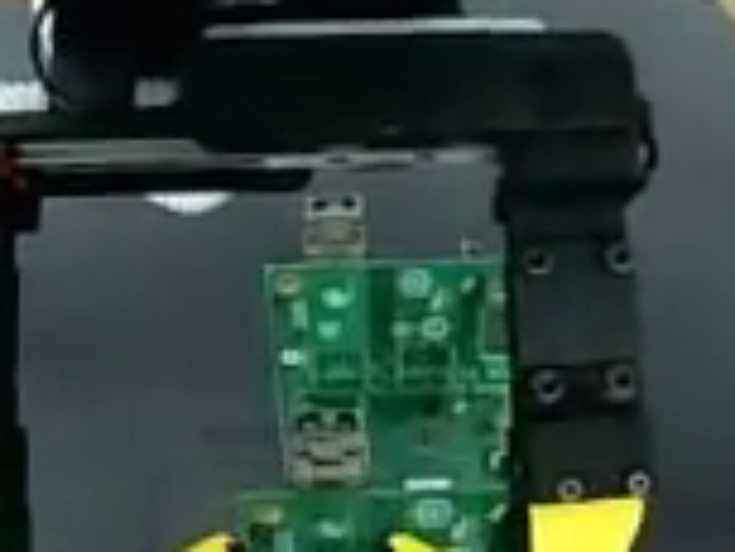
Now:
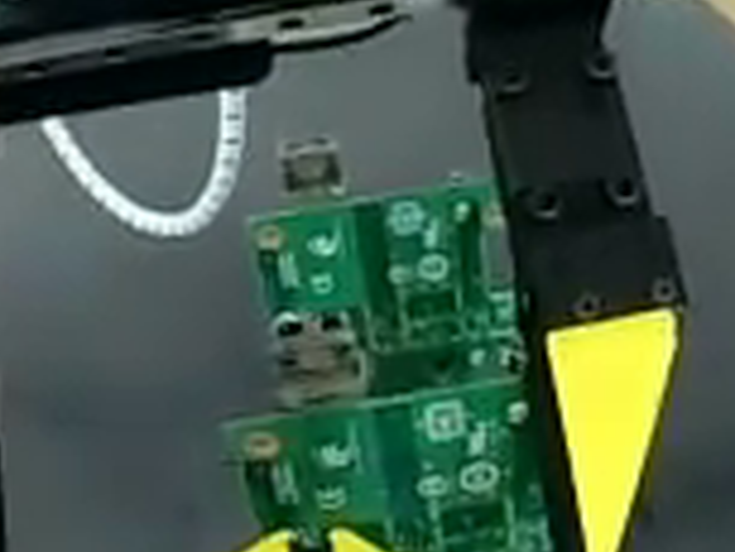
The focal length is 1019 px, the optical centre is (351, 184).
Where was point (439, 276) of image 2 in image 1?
[438, 335]
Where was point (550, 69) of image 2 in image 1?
[573, 256]
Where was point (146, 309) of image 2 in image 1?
[145, 264]
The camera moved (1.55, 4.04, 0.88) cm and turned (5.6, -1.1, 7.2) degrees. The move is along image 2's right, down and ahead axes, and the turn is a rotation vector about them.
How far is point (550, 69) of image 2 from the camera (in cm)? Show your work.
Match in image 1: (573, 256)
Lens distortion: small
With the camera's turn undone = (573, 256) rotated by (-5.6, 1.1, -7.2) degrees = (610, 327)
Shift in y = 327 - 69 = 258 px
Pixels from centre = 327 - 184 = 143 px
Depth = (focal length × move down - pixels from centre × move ahead) / shift = (1019 × 4.04 - 143 × 0.88) / 258 = (4116.76 - 125.84) / 258 = 3990.92 / 258 = 15.5 cm
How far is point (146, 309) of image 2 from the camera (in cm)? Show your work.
Match in image 1: (145, 264)
Lens distortion: small
With the camera's turn undone = (145, 264) rotated by (-5.6, 1.1, -7.2) degrees = (181, 389)
Shift in y = 389 - 309 = 80 px
Pixels from centre = 389 - 184 = 205 px
Depth = (focal length × move down - pixels from centre × move ahead) / shift = (1019 × 4.04 - 205 × 0.88) / 80 = (4116.76 - 180.4) / 80 = 3936.36 / 80 = 49.2 cm
